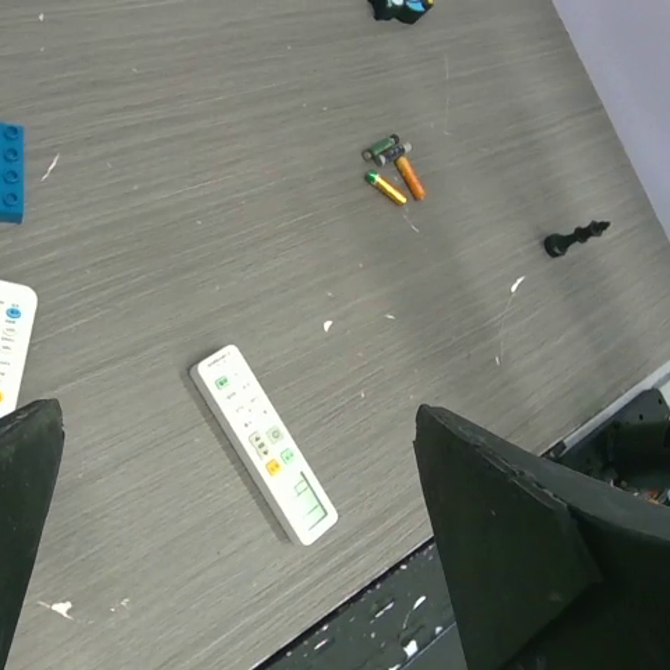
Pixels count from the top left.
The camera is separated from the slim orange battery at pixel <376, 180> by fifty-four centimetres.
The width of the long white remote control at pixel <224, 377> is four centimetres.
The longest side of the long white remote control at pixel <224, 377> is approximately fifteen centimetres.
The depth at the long white remote control at pixel <224, 377> is forty-two centimetres.
